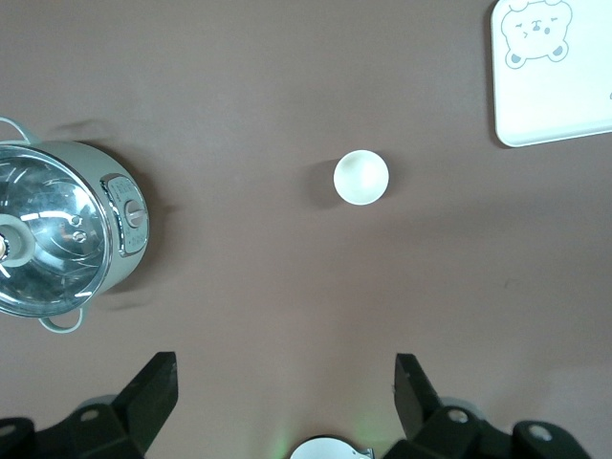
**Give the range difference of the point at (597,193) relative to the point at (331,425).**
-11.2 centimeters

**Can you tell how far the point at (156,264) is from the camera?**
64.8 centimeters

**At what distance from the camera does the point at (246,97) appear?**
58.0 centimeters

